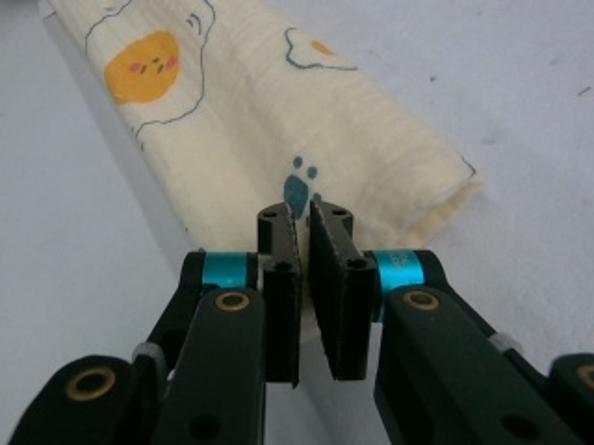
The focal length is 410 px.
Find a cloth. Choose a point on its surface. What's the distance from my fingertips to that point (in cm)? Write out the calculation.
Where the fingertips would meet: pixel (291, 245), depth: about 11.2 cm
Cloth: pixel (264, 125), depth: about 13.0 cm
Forward = object depth - fingertip depth = 13.0 - 11.2 = 1.8 cm
Right of the fingertips: about -0.7 cm
Down from the fingertips: about -3.8 cm
Total distance = sqrt(forward^2 + right^2 + down^2) = sqrt(1.8^2 + (-0.7)^2 + (-3.8)^2) = 4.3 cm
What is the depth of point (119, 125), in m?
0.174
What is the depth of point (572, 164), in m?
0.114
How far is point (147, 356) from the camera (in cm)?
6.3
